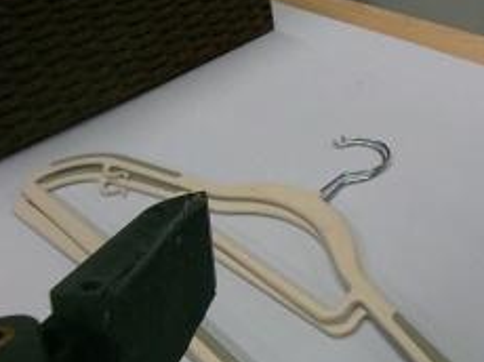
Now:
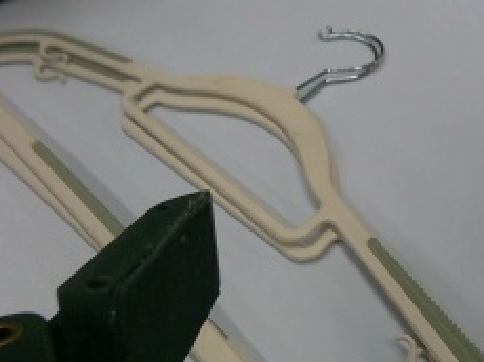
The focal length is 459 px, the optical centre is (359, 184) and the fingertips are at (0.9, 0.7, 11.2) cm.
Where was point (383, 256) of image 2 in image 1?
[406, 327]
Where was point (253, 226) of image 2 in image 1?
[295, 308]
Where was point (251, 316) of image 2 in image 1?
out of view
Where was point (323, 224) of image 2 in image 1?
[353, 303]
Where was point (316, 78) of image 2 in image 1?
[336, 181]
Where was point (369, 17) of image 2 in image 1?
[375, 127]
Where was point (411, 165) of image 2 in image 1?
[422, 249]
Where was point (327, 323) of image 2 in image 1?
out of view
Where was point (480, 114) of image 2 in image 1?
[477, 203]
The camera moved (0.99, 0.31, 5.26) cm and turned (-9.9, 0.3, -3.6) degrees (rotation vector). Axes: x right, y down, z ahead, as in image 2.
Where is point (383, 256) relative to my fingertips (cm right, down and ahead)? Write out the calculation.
Match in image 1: (406, 327)
Lens distortion: small
Corrected for the turn = (406, 327) rotated by (9.9, -0.3, 3.6) degrees = (396, 246)
Disparity in x = 396 - 383 = 13 px
Pixels from centre = 396 - 359 = 37 px
Depth = (focal length * move right - pixels from centre * move ahead) / disparity = (459 * 0.99 - 37 * 5.26) / 13 = (454.41 - 194.62) / 13 = 259.79 / 13 = 20.0 cm
Right of the camera = (x - centre x) * depth / focal length = (383 - 359) * 20.0 / 459 = 1.0 cm
Down from the camera = (y - centre y) * depth / focal length = (256 - 184) * 20.0 / 459 = 3.1 cm
Offset = (right, down, depth) - fingertips = (1.0, 3.1, 20.0) - (0.9, 0.7, 11.2) = (0.1, 2.4, 8.8) cm
Is that point where the fingertips would close? no
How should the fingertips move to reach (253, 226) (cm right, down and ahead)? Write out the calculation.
Match in image 1: (295, 308)
Lens distortion: small
Corrected for the turn = (295, 308) rotated by (9.9, -0.3, 3.6) degrees = (290, 222)
Disparity in x = 290 - 253 = 37 px
Pixels from centre = 290 - 359 = -69 px
Depth = (focal length * move right - pixels from centre * move ahead) / disparity = (459 * 0.99 - (-69) * 5.26) / 37 = (454.41 - (-362.94)) / 37 = 817.35 / 37 = 22.1 cm
Right of the camera = (x - centre x) * depth / focal length = (253 - 359) * 22.1 / 459 = -5.1 cm
Down from the camera = (y - centre y) * depth / focal length = (226 - 184) * 22.1 / 459 = 2.0 cm
Offset = (right, down, depth) - fingertips = (-5.1, 2.0, 22.1) - (0.9, 0.7, 11.2) = (-6.0, 1.3, 10.9) cm
Is that point where the fingertips would close? no
